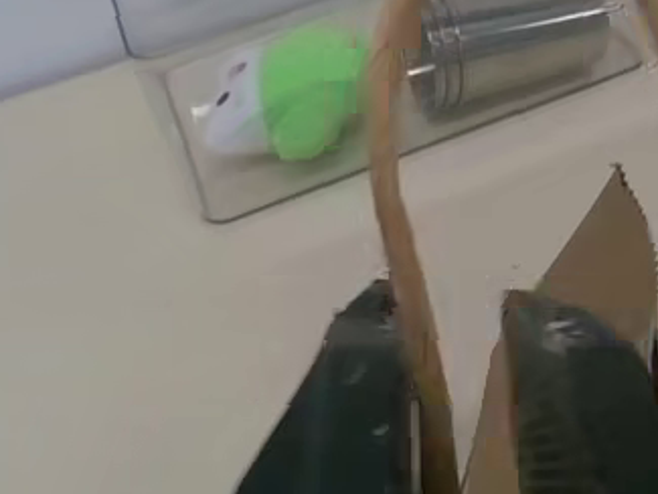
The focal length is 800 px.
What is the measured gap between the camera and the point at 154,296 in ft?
1.144

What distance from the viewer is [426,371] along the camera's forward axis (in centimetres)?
7.8

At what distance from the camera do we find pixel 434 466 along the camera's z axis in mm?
76

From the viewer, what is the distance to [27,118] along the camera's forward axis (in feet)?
1.597

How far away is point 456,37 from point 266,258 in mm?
133

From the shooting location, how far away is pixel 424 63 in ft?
1.199

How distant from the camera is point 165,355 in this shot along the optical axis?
1.059 feet

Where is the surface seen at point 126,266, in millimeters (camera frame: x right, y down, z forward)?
(-91, 9, 367)

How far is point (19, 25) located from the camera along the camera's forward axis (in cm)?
49.1

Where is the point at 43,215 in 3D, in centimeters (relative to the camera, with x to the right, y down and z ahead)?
(-14.2, -1.5, 40.9)

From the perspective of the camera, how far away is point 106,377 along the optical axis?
0.321m

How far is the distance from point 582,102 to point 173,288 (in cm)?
21.3

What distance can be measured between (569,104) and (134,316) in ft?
0.744

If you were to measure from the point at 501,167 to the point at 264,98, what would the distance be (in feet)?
0.369

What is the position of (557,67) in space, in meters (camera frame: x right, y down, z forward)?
(0.110, -0.087, 0.381)

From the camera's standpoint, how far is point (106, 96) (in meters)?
0.485
